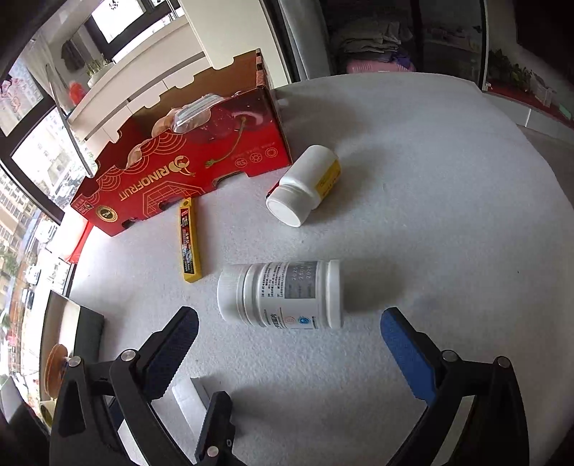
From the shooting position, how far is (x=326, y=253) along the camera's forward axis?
0.152 meters

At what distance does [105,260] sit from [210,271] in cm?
20.1

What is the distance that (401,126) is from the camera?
0.199m

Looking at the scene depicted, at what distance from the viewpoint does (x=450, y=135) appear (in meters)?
0.176

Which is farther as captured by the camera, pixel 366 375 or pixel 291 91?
pixel 291 91

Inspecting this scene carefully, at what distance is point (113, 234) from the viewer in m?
0.247

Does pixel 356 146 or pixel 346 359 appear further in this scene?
pixel 356 146

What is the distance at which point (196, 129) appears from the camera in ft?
0.506

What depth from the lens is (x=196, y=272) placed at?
0.165 meters

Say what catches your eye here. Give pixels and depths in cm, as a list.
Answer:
- toppled bottle (283, 293): 10.7 cm

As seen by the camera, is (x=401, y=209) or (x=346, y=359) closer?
(x=346, y=359)

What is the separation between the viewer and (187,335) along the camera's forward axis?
9.3 centimetres

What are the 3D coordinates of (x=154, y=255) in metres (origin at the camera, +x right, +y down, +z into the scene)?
(-0.142, 0.010, 0.201)

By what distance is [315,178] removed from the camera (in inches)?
5.93

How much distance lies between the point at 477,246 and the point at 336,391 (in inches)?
5.56

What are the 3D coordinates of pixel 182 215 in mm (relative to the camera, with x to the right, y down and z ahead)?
(-108, -31, 204)

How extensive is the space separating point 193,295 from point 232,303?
0.225ft

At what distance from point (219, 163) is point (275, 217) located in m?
0.078
